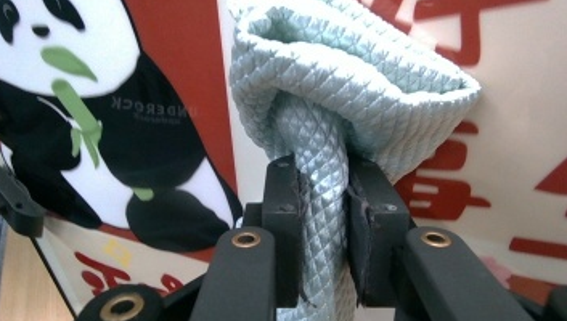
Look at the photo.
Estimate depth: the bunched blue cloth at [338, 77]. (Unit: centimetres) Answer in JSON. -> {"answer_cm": 7.2}
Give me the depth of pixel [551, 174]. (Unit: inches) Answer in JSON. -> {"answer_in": 3.5}
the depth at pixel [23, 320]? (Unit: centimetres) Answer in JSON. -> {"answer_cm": 31.5}
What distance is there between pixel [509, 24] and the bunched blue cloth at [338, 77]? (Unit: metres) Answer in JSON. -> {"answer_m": 0.043}
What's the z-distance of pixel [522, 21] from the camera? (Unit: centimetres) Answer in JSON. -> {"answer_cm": 7.7}
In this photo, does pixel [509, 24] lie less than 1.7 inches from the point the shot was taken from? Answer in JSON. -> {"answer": false}
